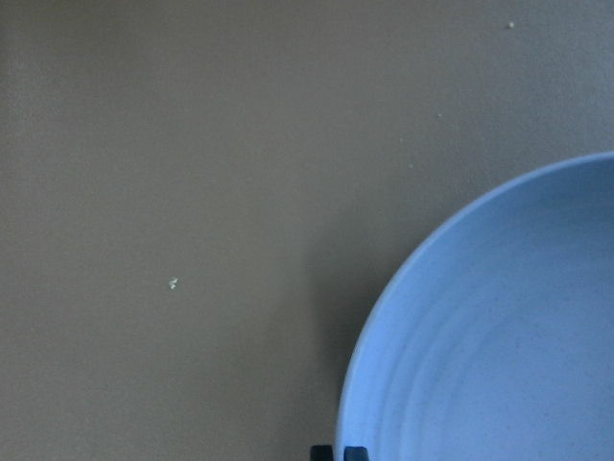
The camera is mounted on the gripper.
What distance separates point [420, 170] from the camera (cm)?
around 18.0 centimetres
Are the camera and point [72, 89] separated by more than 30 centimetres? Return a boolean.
false
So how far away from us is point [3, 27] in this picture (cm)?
around 17.7 centimetres
